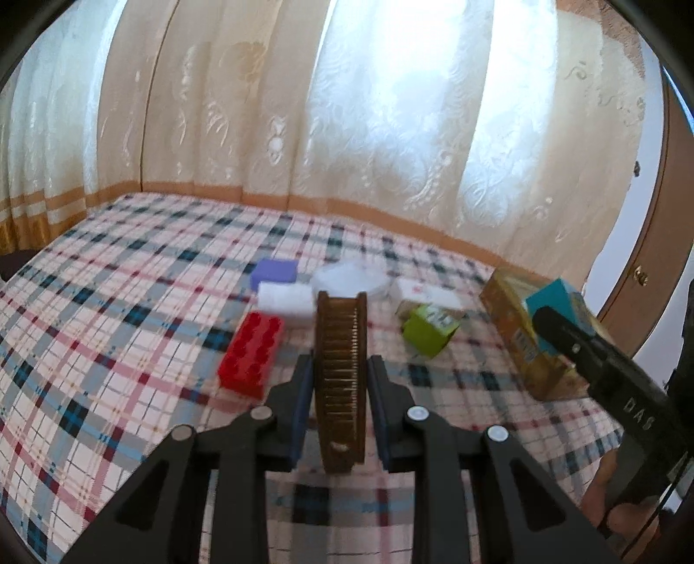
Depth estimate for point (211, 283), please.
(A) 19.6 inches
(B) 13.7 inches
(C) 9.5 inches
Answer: (C) 9.5 inches
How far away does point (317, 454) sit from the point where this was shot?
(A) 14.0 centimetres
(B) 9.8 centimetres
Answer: (A) 14.0 centimetres
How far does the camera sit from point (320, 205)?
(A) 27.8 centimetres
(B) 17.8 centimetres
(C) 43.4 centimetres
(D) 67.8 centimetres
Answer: (C) 43.4 centimetres
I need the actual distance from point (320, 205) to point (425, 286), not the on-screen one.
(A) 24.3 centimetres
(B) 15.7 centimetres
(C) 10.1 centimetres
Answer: (A) 24.3 centimetres
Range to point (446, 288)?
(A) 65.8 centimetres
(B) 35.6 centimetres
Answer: (B) 35.6 centimetres
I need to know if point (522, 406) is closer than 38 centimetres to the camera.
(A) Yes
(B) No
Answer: (A) Yes
